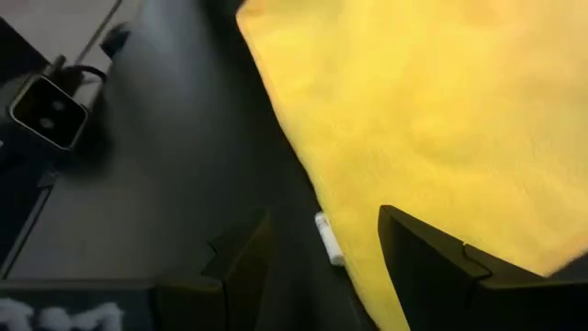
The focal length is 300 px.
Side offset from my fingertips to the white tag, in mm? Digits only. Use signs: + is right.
4

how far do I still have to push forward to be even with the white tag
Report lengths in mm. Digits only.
21

